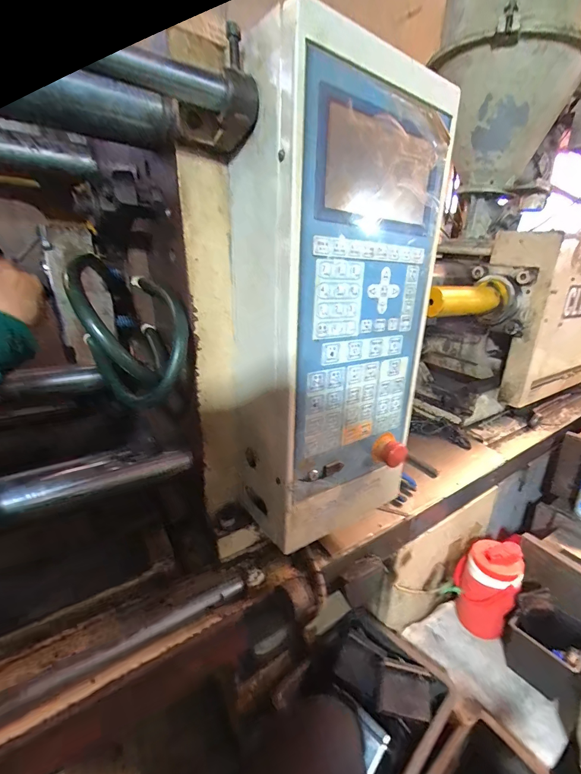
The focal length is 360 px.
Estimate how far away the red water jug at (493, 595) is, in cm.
85.4
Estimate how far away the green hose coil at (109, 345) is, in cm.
40.6
